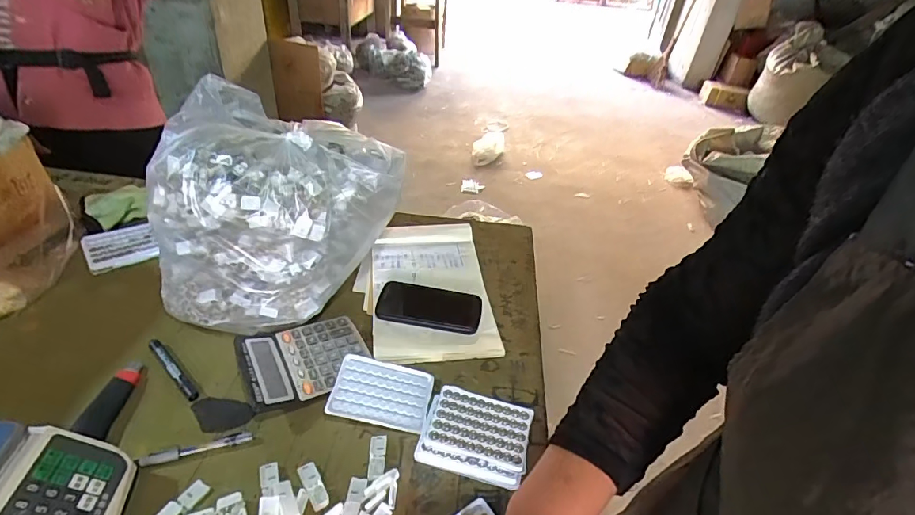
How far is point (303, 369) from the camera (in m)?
0.629
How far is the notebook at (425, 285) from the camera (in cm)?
78.8
